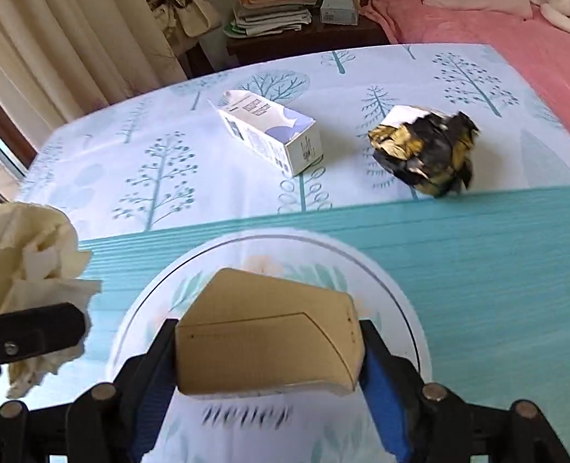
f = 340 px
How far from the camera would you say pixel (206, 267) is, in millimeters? 228
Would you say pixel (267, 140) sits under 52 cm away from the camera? Yep.
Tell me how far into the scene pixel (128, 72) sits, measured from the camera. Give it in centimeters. 63.1
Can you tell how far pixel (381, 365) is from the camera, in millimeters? 88
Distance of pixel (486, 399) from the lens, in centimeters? 14.2
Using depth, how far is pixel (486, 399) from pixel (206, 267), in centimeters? 19.8
